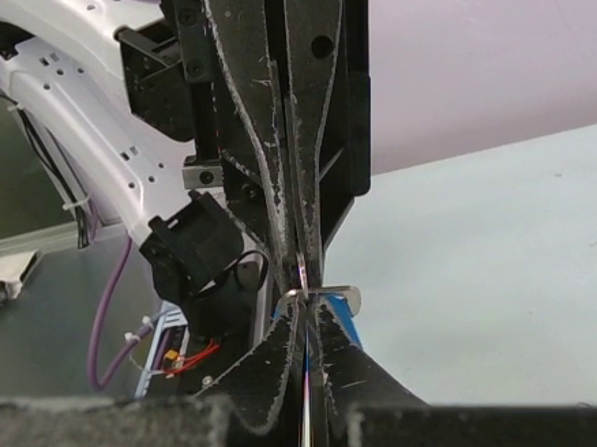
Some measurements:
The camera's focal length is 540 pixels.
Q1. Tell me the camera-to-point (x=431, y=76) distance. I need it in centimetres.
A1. 72.8 centimetres.

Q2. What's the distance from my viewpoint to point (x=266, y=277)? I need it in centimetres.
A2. 60.0 centimetres.

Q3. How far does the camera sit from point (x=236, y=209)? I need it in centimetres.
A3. 20.7 centimetres.

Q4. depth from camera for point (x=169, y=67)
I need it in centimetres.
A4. 30.1 centimetres.

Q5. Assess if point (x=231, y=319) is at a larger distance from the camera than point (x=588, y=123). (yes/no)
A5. No.

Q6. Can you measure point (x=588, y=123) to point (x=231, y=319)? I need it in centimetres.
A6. 58.4 centimetres.

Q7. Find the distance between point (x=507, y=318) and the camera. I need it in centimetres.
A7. 47.6 centimetres.

